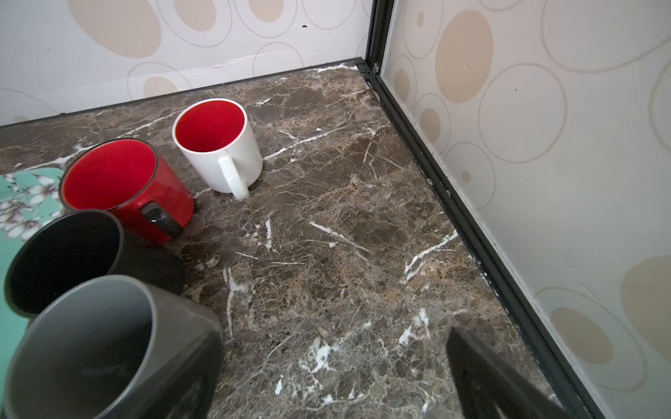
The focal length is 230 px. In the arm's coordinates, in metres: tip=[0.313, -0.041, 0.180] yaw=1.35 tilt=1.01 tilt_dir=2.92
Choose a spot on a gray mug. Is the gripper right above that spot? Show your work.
Gray mug: pixel (91, 345)
Going straight down, the gripper lands at: (332, 351)
Error right in the picture ~ -0.183 m
Error up in the picture ~ 0.004 m
Picture right, in the arm's axes = (cos(yaw), sin(yaw)) = (cos(1.35), sin(1.35)) = (0.219, 0.976)
Picture up, in the arm's axes = (-sin(yaw), cos(yaw)) = (-0.976, 0.219)
Move = error right * picture right + error up * picture up = -0.183 * (0.219, 0.976) + 0.004 * (-0.976, 0.219) = (-0.044, -0.178) m
Goal = tip + move = (0.313, -0.041) + (-0.044, -0.178) = (0.269, -0.219) m
Length of the move = sqrt((-0.044)**2 + (-0.178)**2) = 0.183 m
Lined up (within 0.02 m)? 0.183 >= 0.02, so no
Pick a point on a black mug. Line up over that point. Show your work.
Black mug: pixel (61, 254)
Going straight down, the gripper lands at: (332, 351)
Error right in the picture ~ -0.237 m
Error up in the picture ~ 0.069 m
Picture right, in the arm's axes = (cos(yaw), sin(yaw)) = (cos(1.35), sin(1.35)) = (0.219, 0.976)
Picture up, in the arm's axes = (-sin(yaw), cos(yaw)) = (-0.976, 0.219)
Move = error right * picture right + error up * picture up = -0.237 * (0.219, 0.976) + 0.069 * (-0.976, 0.219) = (-0.119, -0.216) m
Goal = tip + move = (0.313, -0.041) + (-0.119, -0.216) = (0.194, -0.257) m
Length of the move = sqrt((-0.119)**2 + (-0.216)**2) = 0.247 m
Lined up before moving (within 0.02 m)? 0.247 >= 0.02, so no
